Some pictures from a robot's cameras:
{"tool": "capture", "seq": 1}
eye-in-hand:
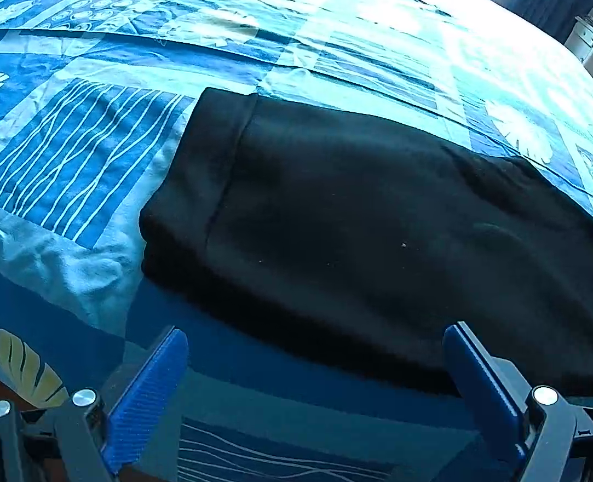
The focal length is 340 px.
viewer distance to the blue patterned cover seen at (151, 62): 0.296 metres.
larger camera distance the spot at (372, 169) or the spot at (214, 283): The spot at (372, 169).
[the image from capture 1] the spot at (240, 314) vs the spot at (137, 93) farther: The spot at (137, 93).
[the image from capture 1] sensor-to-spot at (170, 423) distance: 0.183 metres.
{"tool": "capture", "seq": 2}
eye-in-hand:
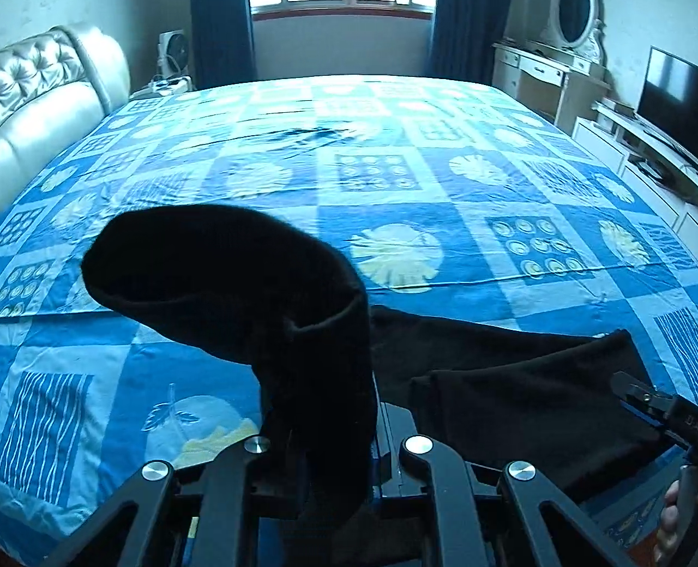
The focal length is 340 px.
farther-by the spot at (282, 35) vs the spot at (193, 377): 2.005 metres.
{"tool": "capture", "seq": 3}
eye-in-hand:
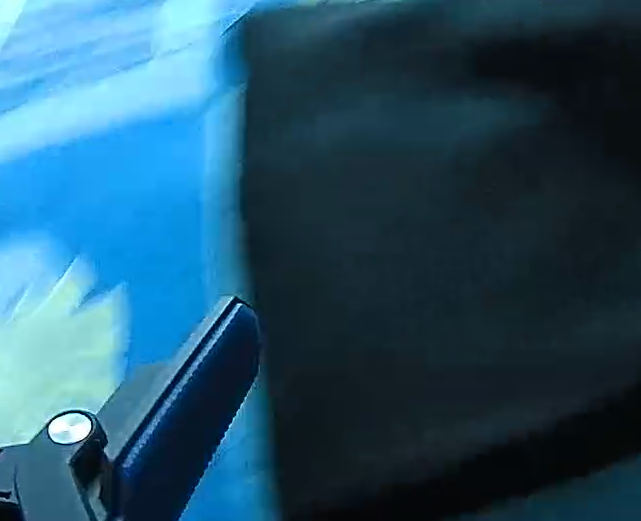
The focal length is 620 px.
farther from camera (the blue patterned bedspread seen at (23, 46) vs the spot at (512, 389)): The blue patterned bedspread seen at (23, 46).
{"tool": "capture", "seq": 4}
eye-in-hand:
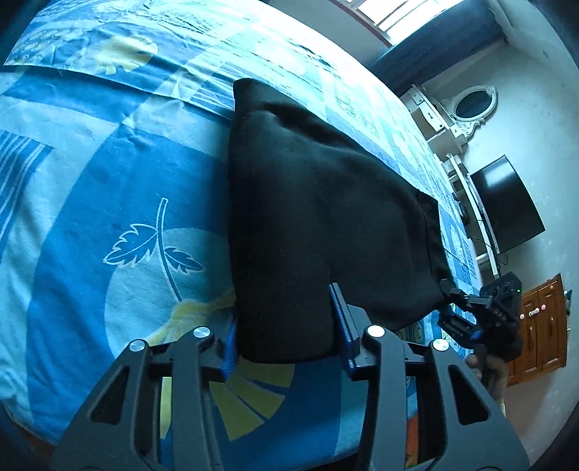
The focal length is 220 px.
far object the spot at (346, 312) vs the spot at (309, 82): The spot at (309, 82).
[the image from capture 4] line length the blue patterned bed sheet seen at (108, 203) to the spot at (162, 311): 0.075 metres.
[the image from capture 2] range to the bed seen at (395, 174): 0.604 metres.
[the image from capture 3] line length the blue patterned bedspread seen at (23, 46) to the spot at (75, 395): 0.280 metres.
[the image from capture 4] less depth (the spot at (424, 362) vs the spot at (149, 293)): The spot at (424, 362).
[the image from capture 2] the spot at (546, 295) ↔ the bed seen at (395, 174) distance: 0.352 metres.
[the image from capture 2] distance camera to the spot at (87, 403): 0.261 metres.
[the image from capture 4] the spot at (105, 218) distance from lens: 0.100 metres.
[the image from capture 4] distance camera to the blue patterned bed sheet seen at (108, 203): 0.104 metres.
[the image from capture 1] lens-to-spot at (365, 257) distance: 0.182 metres.
